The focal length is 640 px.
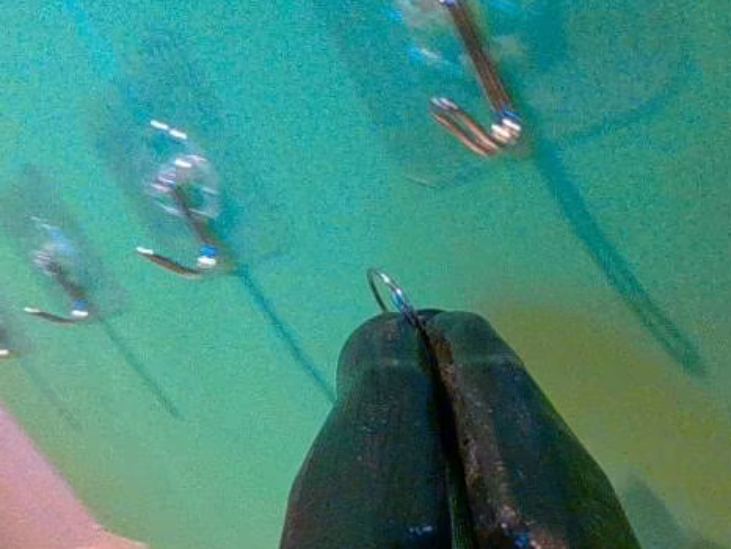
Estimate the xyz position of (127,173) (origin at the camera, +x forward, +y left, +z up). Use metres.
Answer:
(0.173, 0.064, 0.027)

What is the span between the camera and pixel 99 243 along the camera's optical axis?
0.203 m

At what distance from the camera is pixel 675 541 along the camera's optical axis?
0.132 metres

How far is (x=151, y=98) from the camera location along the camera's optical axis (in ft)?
0.500

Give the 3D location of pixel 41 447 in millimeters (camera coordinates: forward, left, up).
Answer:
(387, 198, -106)

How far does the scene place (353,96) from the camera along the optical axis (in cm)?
12.0

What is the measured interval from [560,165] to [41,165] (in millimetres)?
163

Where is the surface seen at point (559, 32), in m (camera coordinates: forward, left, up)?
(0.095, -0.029, 0.036)

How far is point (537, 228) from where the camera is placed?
0.370 ft

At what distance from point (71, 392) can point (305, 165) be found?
0.714 feet

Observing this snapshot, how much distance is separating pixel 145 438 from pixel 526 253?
212 millimetres

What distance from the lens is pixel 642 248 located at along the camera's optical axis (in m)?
0.104

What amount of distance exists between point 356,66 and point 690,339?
0.249 feet

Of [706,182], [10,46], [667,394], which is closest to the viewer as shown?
[706,182]

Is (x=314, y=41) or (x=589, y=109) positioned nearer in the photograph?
(x=589, y=109)

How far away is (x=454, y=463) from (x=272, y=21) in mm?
90

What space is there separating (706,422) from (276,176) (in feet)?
0.327

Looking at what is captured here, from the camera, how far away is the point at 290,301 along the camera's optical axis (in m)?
0.163

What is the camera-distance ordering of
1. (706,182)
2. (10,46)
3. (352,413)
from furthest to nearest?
(10,46) → (706,182) → (352,413)

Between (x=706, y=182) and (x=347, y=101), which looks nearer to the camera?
(x=706, y=182)

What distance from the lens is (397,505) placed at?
0.196 feet

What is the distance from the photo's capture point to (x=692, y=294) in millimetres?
104

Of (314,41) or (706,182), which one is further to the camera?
(314,41)
